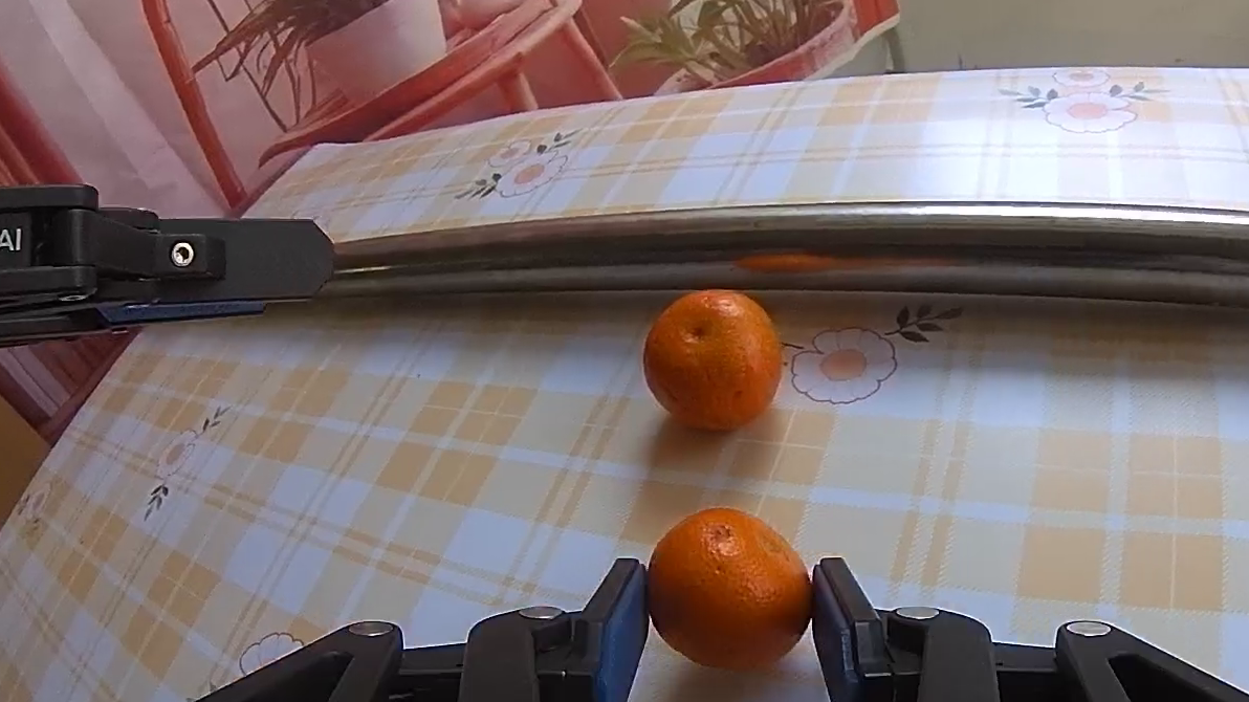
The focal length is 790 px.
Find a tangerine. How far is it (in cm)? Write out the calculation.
Location: (727, 587)
Endpoints: (729, 508), (729, 668)
Size in pixels = 668 - 508 = 160 px
Real size: about 2.9 cm
Distance from the camera = focal length * real size / size in pixels = 790 * 2.9 / 160 = 14.3 cm
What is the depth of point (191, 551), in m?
0.26
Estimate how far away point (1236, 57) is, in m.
1.02
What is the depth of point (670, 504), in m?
0.21
